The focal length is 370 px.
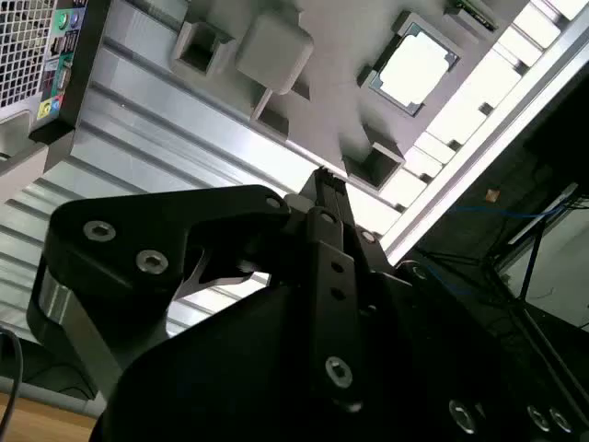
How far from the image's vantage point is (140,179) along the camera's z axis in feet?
1.157

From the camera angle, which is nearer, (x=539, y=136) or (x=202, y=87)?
(x=202, y=87)

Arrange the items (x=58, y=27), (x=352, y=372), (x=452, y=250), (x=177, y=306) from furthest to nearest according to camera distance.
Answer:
(x=452, y=250) > (x=177, y=306) > (x=58, y=27) > (x=352, y=372)

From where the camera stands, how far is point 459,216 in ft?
4.397

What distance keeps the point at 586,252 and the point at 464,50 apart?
133.8cm

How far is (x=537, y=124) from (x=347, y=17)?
3.769ft

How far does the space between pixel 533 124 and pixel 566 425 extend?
1.323 meters

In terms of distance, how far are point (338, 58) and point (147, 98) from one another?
165 mm

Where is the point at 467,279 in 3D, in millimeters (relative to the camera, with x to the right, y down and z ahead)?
(676, 239, 1410)

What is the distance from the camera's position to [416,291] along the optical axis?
0.106m

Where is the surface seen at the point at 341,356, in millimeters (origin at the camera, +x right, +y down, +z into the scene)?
(9, 27, 71)

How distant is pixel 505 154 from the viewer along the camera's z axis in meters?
1.206

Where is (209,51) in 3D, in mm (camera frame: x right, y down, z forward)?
(-66, -131, 284)

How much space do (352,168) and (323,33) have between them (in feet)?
0.361

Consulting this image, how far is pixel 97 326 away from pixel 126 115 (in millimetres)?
292

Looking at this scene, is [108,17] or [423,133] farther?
[423,133]

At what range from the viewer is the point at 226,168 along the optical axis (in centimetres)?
34.7

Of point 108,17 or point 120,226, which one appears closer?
point 120,226

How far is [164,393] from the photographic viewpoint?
0.056 m

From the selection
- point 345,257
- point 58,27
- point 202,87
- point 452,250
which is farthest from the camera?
point 452,250

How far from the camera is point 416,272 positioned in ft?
0.389

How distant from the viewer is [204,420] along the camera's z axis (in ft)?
0.183

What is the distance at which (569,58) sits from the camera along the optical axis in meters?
0.296
